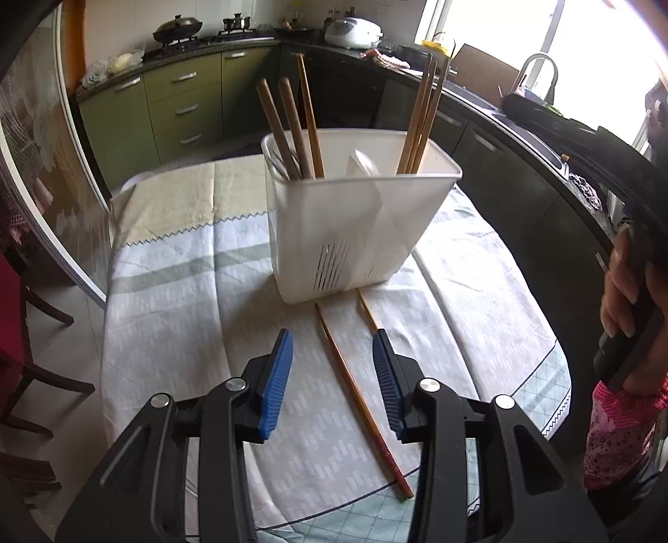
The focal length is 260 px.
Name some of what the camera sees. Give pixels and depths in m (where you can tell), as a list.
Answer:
- kitchen counters (522,138)
- white plastic utensil basket (355,217): 0.170 m
- table (175,292): 0.245 m

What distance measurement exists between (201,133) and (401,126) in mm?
1236

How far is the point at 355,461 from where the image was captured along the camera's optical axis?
0.609 feet

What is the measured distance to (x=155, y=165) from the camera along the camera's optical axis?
1.264 m

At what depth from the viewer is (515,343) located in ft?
0.911

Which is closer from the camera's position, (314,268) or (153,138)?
(314,268)

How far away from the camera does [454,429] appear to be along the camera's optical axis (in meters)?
0.057

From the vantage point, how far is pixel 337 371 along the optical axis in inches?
9.15

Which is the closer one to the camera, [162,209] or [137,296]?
[137,296]

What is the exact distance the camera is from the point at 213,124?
133.1cm

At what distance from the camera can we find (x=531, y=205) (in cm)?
65.3

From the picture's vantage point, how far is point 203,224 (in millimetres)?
302

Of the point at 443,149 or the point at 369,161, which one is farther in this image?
the point at 443,149

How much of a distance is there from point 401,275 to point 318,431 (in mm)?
199

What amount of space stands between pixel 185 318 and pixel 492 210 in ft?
3.192

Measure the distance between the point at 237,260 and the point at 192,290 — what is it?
6.3 cm

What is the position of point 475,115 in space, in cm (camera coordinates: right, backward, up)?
(49.0, -65.3, 54.2)

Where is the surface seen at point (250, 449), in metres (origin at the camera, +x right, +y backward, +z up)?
(-0.071, -0.178, -0.153)
